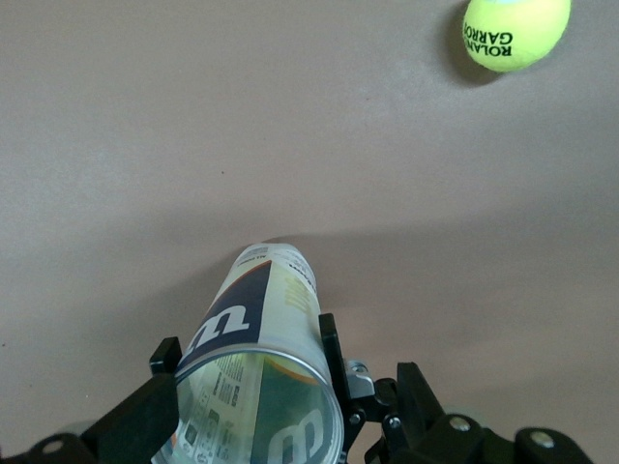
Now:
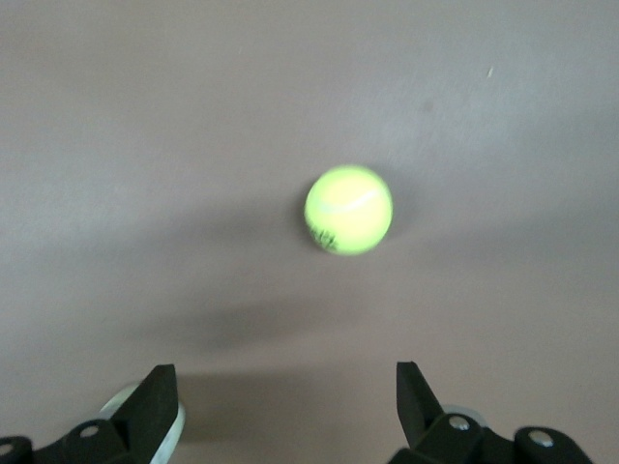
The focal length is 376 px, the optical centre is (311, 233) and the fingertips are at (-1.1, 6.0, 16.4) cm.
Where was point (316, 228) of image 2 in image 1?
[487, 35]
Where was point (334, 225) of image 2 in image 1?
[515, 22]
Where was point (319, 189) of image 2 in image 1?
out of view
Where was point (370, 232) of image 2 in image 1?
[554, 25]
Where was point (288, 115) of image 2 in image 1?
out of view
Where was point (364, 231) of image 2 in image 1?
[548, 28]
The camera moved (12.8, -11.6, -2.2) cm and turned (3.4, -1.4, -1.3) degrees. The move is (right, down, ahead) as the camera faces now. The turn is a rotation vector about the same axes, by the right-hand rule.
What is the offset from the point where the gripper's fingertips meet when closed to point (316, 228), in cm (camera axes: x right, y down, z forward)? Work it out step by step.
Same point in image 1: (487, 35)
Lens distortion: small
With the camera's turn undone = (487, 35) rotated by (-3.4, 1.4, 1.3) degrees = (497, 65)
Shift in x = 497 - 316 = 181 px
Pixels from centre = 497 - 311 = 186 px
Depth = (focal length × move right - pixels from centre × move ahead) / shift = (376 × 12.8 - 186 × (-2.2)) / 181 = (4812.8 - (-409.2)) / 181 = 5222 / 181 = 28.9 cm
Right of the camera = (x - centre x) × depth / focal length = (316 - 311) × 28.9 / 376 = 0.4 cm
Down from the camera = (y - centre y) × depth / focal length = (228 - 233) × 28.9 / 376 = -0.4 cm
From the fingertips = (right, down, depth) - fingertips = (0.4, -0.4, 28.9) - (-1.1, 6.0, 16.4) = (1.5, -6.4, 12.5) cm
Would closing now pinch that exact spot? no
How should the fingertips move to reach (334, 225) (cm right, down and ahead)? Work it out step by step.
Same point in image 1: (515, 22)
Lens distortion: small
With the camera's turn undone = (515, 22) rotated by (-3.4, 1.4, 1.3) degrees = (525, 52)
Shift in x = 525 - 334 = 191 px
Pixels from centre = 525 - 311 = 214 px
Depth = (focal length × move right - pixels from centre × move ahead) / shift = (376 × 12.8 - 214 × (-2.2)) / 191 = (4812.8 - (-470.8)) / 191 = 5283.6 / 191 = 27.7 cm
Right of the camera = (x - centre x) × depth / focal length = (334 - 311) × 27.7 / 376 = 1.7 cm
Down from the camera = (y - centre y) × depth / focal length = (225 - 233) × 27.7 / 376 = -0.6 cm
From the fingertips = (right, down, depth) - fingertips = (1.7, -0.6, 27.7) - (-1.1, 6.0, 16.4) = (2.8, -6.6, 11.3) cm
Would closing now pinch that exact spot? no
